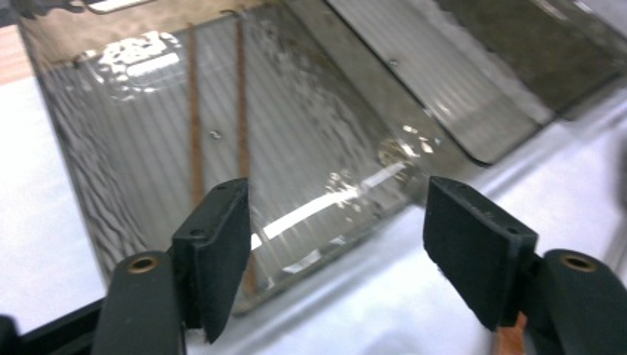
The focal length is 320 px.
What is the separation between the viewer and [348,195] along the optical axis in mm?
241

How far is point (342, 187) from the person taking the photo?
0.796 ft

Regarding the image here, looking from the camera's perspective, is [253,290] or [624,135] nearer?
[253,290]

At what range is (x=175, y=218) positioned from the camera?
220 mm

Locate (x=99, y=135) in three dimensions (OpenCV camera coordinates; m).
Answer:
(-0.159, -0.031, 0.238)

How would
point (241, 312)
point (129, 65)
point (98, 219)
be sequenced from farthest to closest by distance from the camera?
point (129, 65), point (241, 312), point (98, 219)

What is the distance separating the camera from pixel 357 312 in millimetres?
207

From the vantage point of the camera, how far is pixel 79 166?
0.161 m

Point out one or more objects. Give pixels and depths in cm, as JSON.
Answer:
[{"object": "chopsticks", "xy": [241, 104], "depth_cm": 26.6}]

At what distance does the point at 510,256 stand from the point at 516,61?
0.290m

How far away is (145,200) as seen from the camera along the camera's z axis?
0.223 metres

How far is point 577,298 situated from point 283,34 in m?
0.304

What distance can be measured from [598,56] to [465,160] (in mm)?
151

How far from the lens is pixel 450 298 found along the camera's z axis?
8.55 inches

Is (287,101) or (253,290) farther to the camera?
(287,101)

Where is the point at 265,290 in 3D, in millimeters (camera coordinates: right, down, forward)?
(-30, 73, 206)

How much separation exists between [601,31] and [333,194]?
0.231m

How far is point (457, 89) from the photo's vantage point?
0.977 ft
